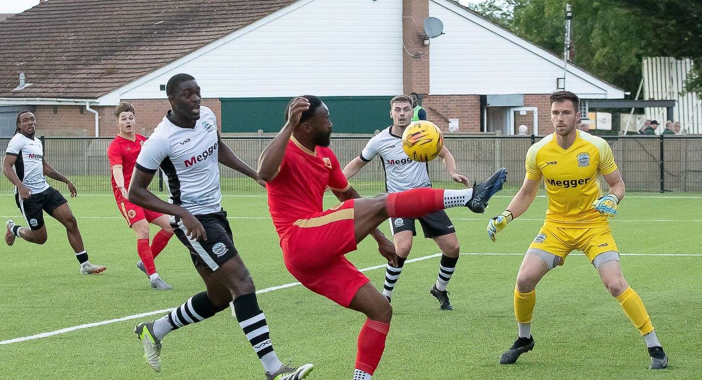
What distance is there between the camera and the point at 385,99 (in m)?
36.5

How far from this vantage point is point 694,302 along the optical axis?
952 cm

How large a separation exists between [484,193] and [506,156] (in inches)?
774

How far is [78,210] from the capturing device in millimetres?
21568

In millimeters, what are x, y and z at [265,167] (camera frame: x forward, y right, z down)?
(5854, -538, -140)

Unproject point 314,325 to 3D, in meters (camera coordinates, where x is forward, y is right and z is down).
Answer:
(8.62, -0.34, 1.25)

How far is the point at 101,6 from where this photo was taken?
1646 inches

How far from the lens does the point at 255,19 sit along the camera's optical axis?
3641 centimetres

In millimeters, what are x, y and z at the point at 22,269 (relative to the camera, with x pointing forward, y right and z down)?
(12599, -4424, 1074)

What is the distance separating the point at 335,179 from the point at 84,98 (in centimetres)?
2987

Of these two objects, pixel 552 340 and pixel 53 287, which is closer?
pixel 552 340

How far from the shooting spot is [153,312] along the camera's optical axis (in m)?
9.39

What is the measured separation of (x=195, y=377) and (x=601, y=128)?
117 ft

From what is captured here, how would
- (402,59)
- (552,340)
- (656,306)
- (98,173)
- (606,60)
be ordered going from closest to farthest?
(552,340) < (656,306) < (98,173) < (402,59) < (606,60)

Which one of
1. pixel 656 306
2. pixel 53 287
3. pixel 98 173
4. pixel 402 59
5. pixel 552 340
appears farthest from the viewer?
pixel 402 59

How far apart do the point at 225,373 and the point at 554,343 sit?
275 cm

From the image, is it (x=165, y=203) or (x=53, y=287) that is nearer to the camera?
(x=165, y=203)

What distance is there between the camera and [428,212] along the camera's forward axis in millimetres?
5541

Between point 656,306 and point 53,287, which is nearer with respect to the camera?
point 656,306

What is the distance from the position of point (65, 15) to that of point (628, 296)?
39.3 meters

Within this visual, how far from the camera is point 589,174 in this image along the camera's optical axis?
7134mm

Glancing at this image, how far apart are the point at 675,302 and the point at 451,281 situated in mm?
2718

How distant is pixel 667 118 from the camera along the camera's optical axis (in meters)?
39.6
